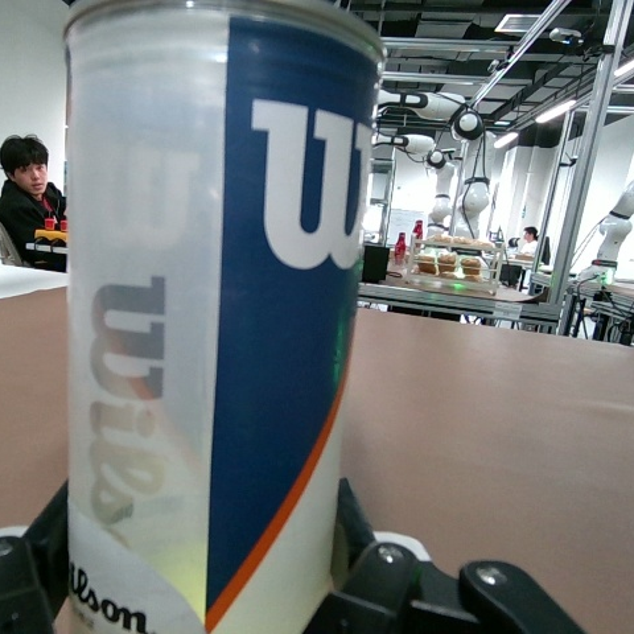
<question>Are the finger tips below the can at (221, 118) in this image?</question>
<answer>Yes.</answer>
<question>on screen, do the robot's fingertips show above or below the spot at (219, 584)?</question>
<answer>Above.</answer>
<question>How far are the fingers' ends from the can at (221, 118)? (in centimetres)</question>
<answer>Roughly 12.6 cm.</answer>
